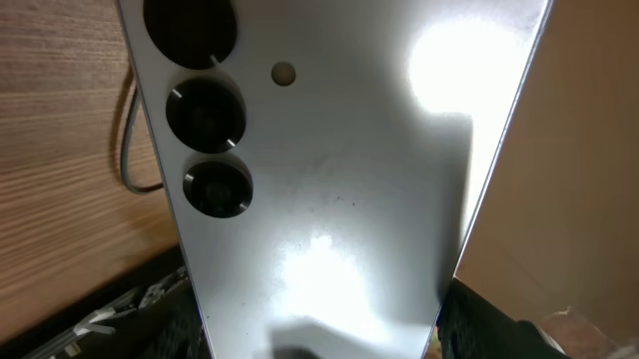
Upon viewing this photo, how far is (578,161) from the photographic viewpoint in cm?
65.8

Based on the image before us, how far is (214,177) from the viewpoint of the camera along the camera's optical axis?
6.7 centimetres

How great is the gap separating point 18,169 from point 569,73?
0.800 metres

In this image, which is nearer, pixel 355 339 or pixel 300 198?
pixel 300 198

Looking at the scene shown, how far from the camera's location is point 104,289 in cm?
34.4

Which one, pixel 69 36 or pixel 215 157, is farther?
pixel 69 36

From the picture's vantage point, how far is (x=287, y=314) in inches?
3.60

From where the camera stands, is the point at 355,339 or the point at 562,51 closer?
the point at 355,339

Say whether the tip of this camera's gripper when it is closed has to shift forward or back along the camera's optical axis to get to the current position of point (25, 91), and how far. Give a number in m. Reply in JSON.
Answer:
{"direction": "forward", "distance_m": 0.028}

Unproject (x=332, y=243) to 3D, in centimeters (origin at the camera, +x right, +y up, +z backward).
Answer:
(0.3, -1.5, -7.8)

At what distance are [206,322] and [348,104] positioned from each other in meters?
0.075

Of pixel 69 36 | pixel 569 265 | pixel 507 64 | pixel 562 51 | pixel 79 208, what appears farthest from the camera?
pixel 569 265

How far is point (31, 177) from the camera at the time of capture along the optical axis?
15.7 cm

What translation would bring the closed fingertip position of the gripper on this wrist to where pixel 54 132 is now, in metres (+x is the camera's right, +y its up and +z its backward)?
(-0.121, 0.056, -0.052)

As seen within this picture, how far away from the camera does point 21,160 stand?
0.145 m

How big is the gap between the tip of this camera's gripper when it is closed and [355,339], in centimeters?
2.0

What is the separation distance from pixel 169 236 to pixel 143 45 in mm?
351

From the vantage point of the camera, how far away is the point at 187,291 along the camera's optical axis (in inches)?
3.55

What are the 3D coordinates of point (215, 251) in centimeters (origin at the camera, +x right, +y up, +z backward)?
(-2.6, -1.7, -7.9)

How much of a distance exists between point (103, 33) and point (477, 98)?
14.2 cm

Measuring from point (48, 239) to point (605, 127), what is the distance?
847mm

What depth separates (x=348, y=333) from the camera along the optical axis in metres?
0.097

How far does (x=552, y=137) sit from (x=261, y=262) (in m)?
0.773

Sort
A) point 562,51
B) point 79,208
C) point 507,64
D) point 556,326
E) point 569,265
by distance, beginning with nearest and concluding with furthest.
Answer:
point 507,64
point 79,208
point 562,51
point 569,265
point 556,326

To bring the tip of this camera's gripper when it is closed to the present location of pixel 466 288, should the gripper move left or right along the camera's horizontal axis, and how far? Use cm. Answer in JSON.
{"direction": "right", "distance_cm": 3.9}

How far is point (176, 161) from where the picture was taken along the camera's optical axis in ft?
0.222

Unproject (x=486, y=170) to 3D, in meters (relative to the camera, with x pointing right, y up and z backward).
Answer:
(0.036, 0.002, -0.069)
